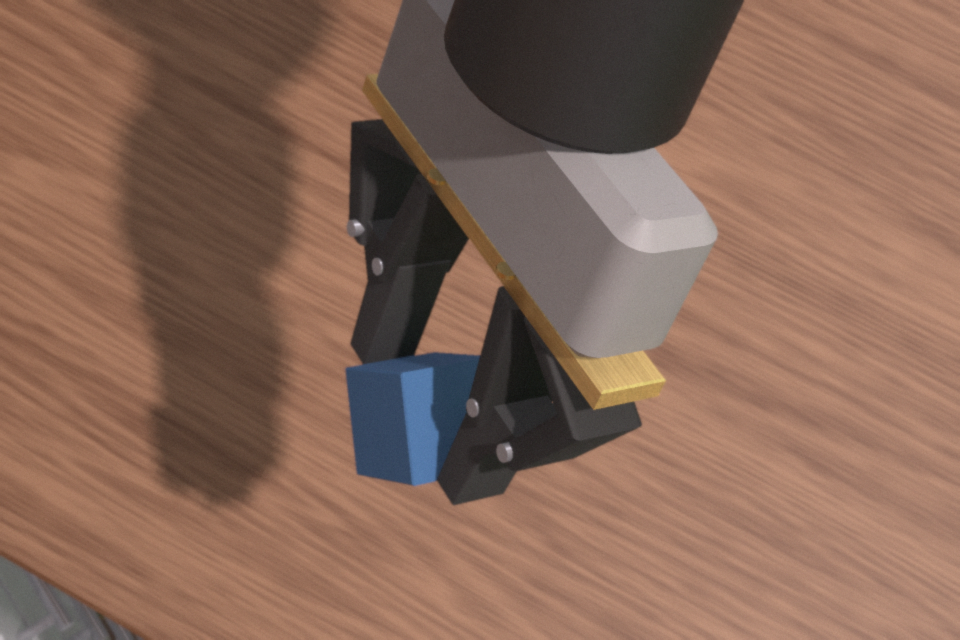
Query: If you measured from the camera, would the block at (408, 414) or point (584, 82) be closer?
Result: Point (584, 82)
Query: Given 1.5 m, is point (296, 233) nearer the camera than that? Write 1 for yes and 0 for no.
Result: 1
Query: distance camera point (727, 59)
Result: 0.737 m
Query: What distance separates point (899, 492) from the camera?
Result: 0.690 m
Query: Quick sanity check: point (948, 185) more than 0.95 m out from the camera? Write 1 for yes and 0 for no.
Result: 0
